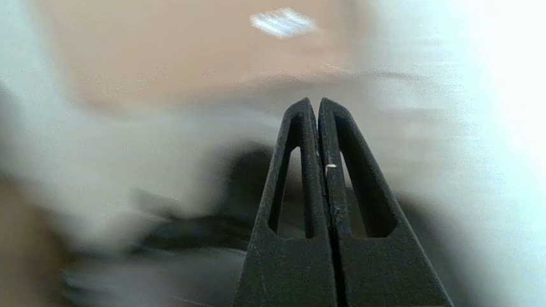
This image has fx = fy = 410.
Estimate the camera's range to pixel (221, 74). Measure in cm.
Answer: Its depth is about 44.2 cm.
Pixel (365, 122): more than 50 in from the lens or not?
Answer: no
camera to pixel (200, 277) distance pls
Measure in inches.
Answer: 18.4 in from the camera.
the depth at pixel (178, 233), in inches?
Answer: That's 19.3 in.
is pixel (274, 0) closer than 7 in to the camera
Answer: no
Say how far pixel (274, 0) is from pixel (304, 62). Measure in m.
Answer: About 0.067 m apart.
